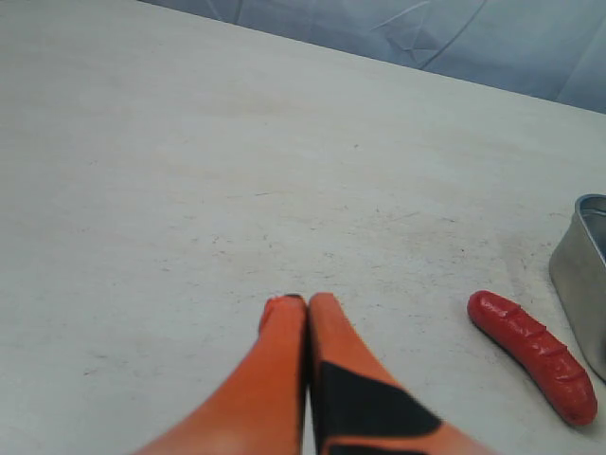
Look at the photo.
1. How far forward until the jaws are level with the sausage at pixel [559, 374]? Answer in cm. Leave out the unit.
12.5
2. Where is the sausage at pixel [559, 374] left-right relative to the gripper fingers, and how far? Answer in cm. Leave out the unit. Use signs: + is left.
-15.0
